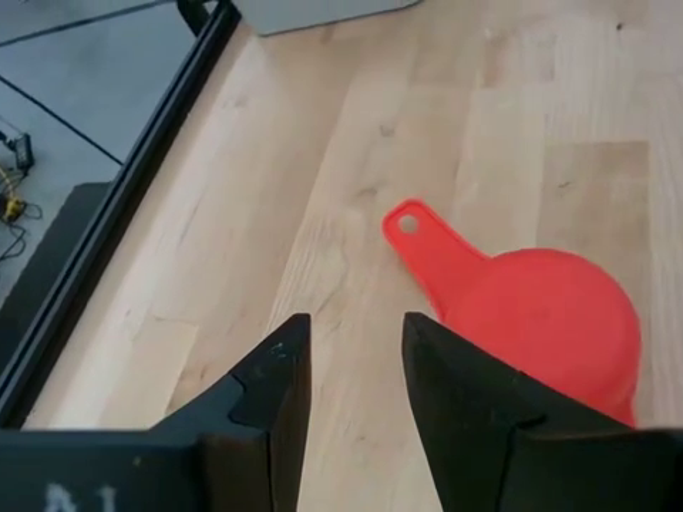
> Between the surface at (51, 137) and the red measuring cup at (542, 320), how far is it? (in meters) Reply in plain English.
They're about 2.801 m apart.
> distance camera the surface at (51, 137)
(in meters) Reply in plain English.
Depth: 2.364 m.
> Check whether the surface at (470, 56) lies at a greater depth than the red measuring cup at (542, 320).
Yep.
